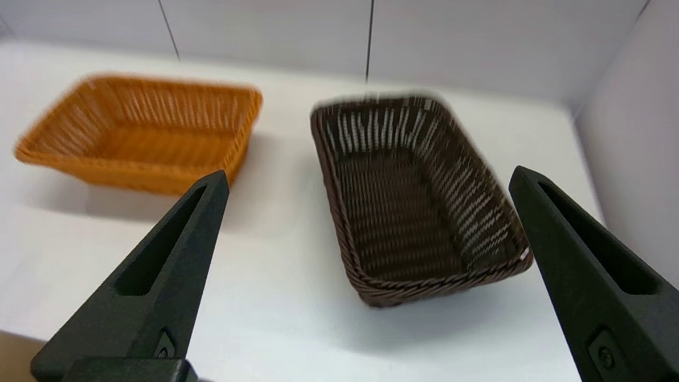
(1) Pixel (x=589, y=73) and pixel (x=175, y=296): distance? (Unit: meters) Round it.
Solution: 0.74 meters
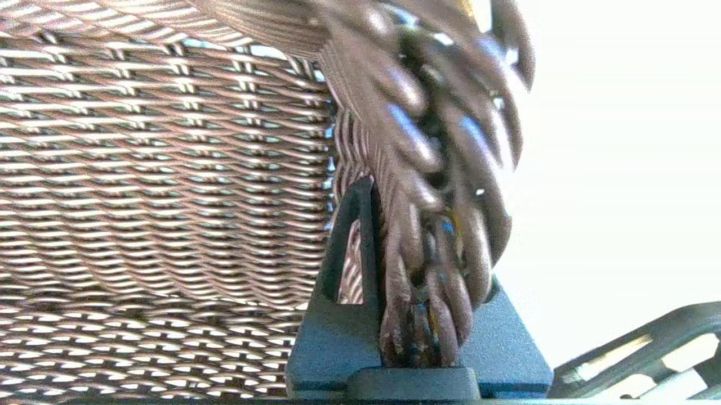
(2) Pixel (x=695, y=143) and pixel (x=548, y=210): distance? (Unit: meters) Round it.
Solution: 0.07 meters
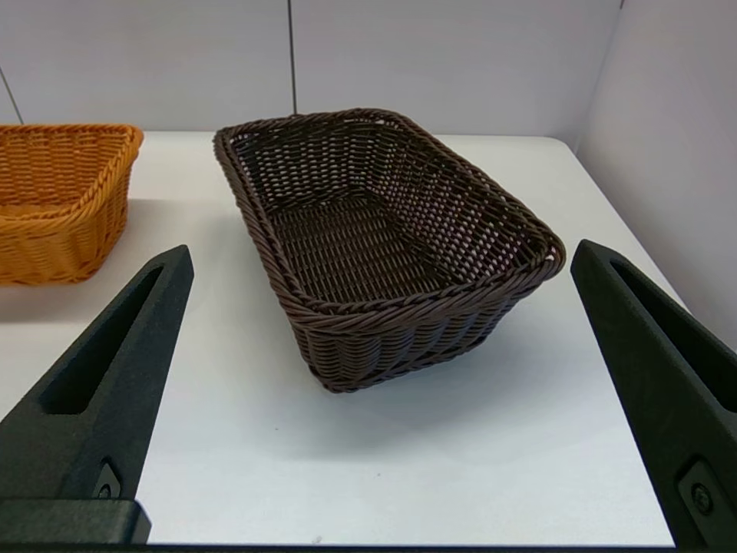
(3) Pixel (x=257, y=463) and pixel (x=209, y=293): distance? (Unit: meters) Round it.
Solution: 0.17 meters
